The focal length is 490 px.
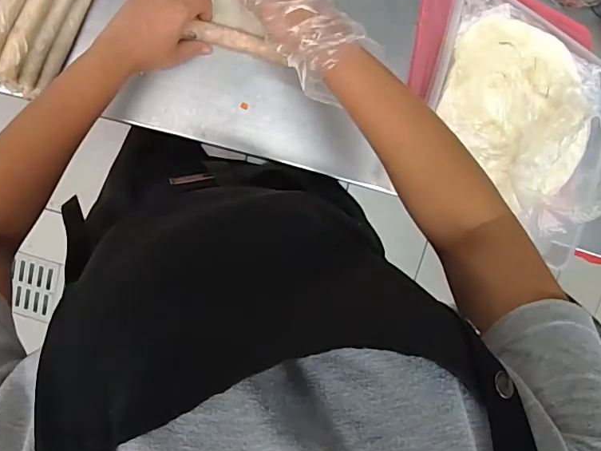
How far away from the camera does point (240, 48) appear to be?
503 millimetres

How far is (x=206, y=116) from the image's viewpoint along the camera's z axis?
52.9 centimetres

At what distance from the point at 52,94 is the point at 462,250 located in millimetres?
355

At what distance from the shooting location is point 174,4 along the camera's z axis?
1.427ft

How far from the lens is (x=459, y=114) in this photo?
570 millimetres

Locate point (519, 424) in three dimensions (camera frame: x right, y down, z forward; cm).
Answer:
(11.2, 9.8, 21.2)

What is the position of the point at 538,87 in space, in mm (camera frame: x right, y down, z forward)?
(326, -174, 587)

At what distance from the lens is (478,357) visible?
0.794 ft

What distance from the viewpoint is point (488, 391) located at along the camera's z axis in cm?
22.1

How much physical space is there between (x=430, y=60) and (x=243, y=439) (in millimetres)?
510

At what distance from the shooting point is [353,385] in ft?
0.72

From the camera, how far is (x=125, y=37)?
0.42 metres

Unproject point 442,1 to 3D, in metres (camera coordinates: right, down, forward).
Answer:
(0.188, -0.273, 0.557)

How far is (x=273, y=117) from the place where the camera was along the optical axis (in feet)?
1.82
